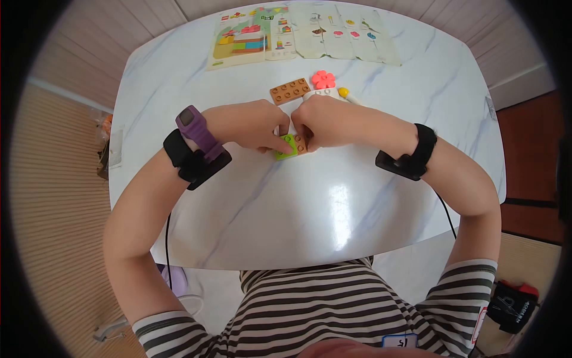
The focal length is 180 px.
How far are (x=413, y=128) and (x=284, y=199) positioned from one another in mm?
209

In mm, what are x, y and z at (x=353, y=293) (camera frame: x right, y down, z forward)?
(88, 154, 205)

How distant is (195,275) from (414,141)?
4.431 ft

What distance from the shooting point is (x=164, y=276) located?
0.824m

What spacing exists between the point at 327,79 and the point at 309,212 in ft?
0.737

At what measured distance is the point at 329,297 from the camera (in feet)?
0.678

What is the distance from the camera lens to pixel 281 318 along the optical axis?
179 millimetres

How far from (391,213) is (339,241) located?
106mm

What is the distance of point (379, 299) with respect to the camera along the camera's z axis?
18.5 centimetres

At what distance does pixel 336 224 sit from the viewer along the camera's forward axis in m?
0.285

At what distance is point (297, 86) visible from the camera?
0.915ft

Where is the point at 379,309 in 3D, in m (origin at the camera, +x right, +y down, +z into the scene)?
(0.114, 0.164, 0.169)

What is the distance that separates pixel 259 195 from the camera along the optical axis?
28.8cm

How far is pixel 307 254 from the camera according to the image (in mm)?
285

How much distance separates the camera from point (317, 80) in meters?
0.275

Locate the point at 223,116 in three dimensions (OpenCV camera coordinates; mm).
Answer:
(-68, -65, 173)
